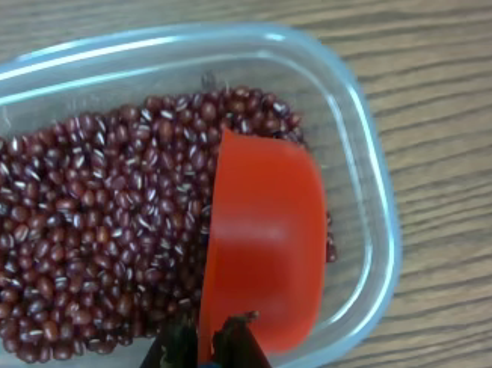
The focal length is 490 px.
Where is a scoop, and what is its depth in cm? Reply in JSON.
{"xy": [266, 234], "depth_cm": 12.0}
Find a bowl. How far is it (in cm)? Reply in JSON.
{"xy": [112, 80], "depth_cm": 16.8}
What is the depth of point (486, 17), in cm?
25.7
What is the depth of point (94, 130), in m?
0.19
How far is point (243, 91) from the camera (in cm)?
19.3
